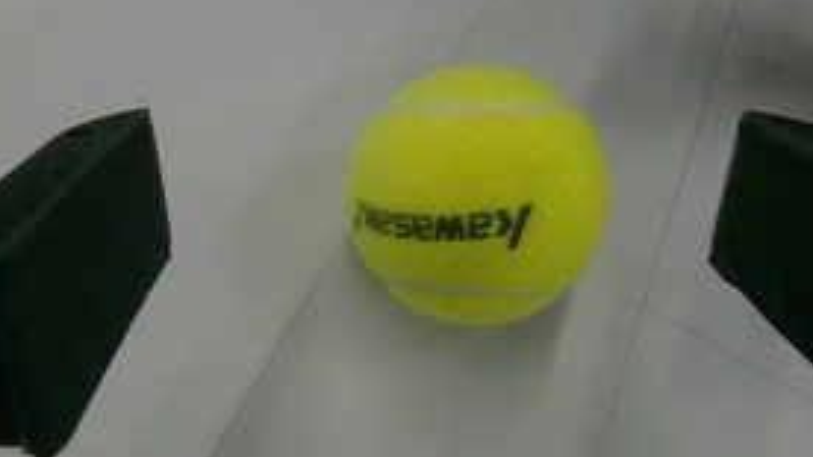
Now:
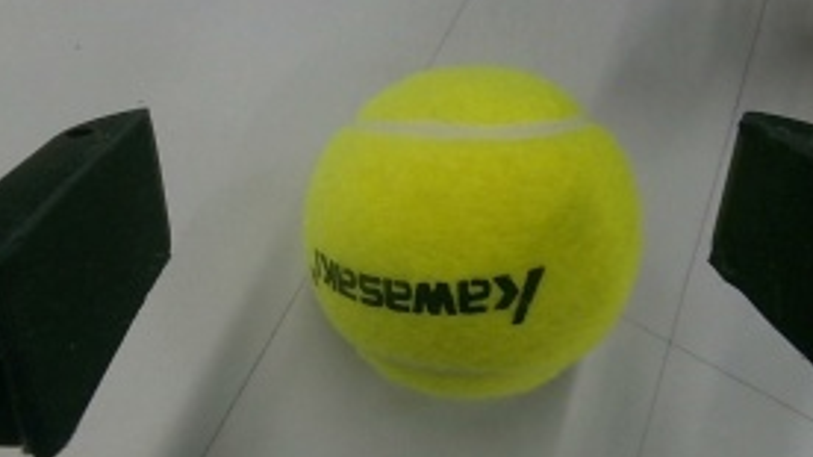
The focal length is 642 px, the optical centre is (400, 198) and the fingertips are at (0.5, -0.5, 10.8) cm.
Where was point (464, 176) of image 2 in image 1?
[473, 137]
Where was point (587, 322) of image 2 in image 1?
[565, 253]
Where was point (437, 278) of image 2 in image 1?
[452, 212]
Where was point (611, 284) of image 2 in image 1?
[583, 223]
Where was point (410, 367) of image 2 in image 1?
[430, 289]
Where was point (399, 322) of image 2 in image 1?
[422, 249]
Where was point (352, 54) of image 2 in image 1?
[377, 68]
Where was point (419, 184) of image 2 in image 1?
[439, 143]
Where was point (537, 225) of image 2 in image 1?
[527, 173]
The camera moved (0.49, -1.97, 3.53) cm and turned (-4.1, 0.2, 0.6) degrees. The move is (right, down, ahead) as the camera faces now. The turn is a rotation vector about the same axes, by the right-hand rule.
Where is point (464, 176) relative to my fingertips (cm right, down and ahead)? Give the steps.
Same point in image 1: (473, 137)
Lens distortion: small
With the camera's turn undone = (473, 137) rotated by (4.1, -0.2, -0.6) degrees = (471, 90)
Parallax in y = 90 − 176 = -86 px
Pixels from centre = 90 − 198 = -108 px
Depth = (focal length × move down − pixels from centre × move ahead) ÷ parallax = (642 × (-1.97) − (-108) × 3.53) ÷ (-86) = (-1264.74 − (-381.24)) ÷ (-86) = -883.5 ÷ (-86) = 10.3 cm
Right of the camera = (x − centre x) × depth ÷ focal length = (464 − 400) × 10.3 ÷ 642 = 1.0 cm
Down from the camera = (y − centre y) × depth ÷ focal length = (176 − 198) × 10.3 ÷ 642 = -0.4 cm
From the fingertips = (right, down, depth) − fingertips = (1.0, -0.4, 10.3) − (0.5, -0.5, 10.8) = (0.5, 0.1, -0.5) cm
Would the fingertips close on that exact spot? yes
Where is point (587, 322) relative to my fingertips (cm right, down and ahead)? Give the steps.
Same point in image 1: (565, 253)
Lens distortion: small
With the camera's turn undone = (565, 253) rotated by (4.1, -0.2, -0.6) degrees = (562, 205)
Parallax in y = 205 − 322 = -117 px
Pixels from centre = 205 − 198 = 7 px
Depth = (focal length × move down − pixels from centre × move ahead) ÷ parallax = (642 × (-1.97) − 7 × 3.53) ÷ (-117) = (-1264.74 − 24.71) ÷ (-117) = -1289.45 ÷ (-117) = 11.0 cm
Right of the camera = (x − centre x) × depth ÷ focal length = (587 − 400) × 11.0 ÷ 642 = 3.2 cm
Down from the camera = (y − centre y) × depth ÷ focal length = (322 − 198) × 11.0 ÷ 642 = 2.1 cm
From the fingertips = (right, down, depth) − fingertips = (3.2, 2.1, 11.0) − (0.5, -0.5, 10.8) = (2.7, 2.6, 0.2) cm
Would the fingertips close on that exact spot? no
